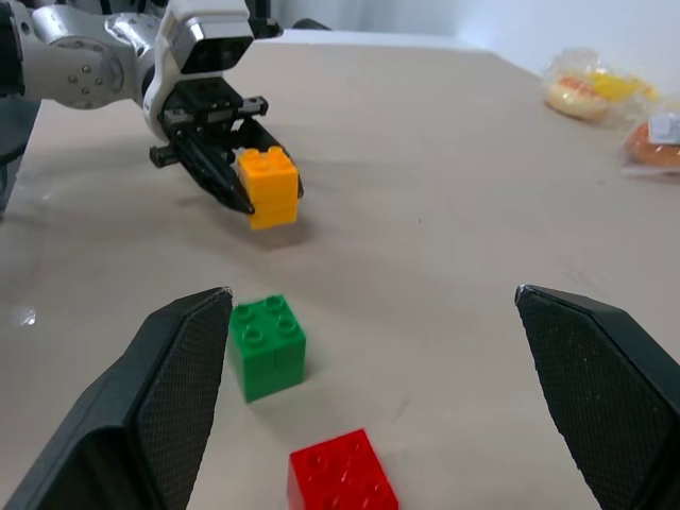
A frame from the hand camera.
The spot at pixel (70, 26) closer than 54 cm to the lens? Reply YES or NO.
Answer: YES
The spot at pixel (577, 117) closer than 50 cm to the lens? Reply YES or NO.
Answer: NO
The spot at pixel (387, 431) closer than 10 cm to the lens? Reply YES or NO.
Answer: NO
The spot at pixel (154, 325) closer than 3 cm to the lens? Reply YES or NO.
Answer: NO
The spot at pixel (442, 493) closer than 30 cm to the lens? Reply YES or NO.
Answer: YES
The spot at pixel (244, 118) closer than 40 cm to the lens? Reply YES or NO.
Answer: YES
